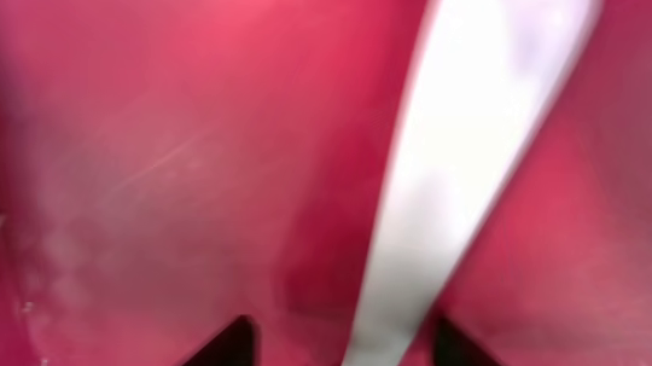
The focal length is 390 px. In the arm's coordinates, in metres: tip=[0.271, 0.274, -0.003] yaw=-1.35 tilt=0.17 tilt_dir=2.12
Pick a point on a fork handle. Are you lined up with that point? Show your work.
Fork handle: pixel (467, 166)
Spot straight below the gripper: (343, 327)
Offset right in the image ≈ 0.023 m
Offset up in the image ≈ 0.047 m
Image right, in the arm's axes = (cos(yaw), sin(yaw)) = (cos(-1.35), sin(-1.35)) = (0.219, -0.976)
Image up, in the arm's axes = (-sin(yaw), cos(yaw)) = (0.976, 0.219)
Move = offset right * image right + offset up * image up = 0.023 * (0.219, -0.976) + 0.047 * (0.976, 0.219) = (0.051, -0.012) m
New position = tip + move = (0.271, 0.274) + (0.051, -0.012) = (0.322, 0.262) m
Distance to move = sqrt(0.051^2 + (-0.012)^2) = 0.052 m
Lined up (within 0.02 m)? 0.052 >= 0.02, so no
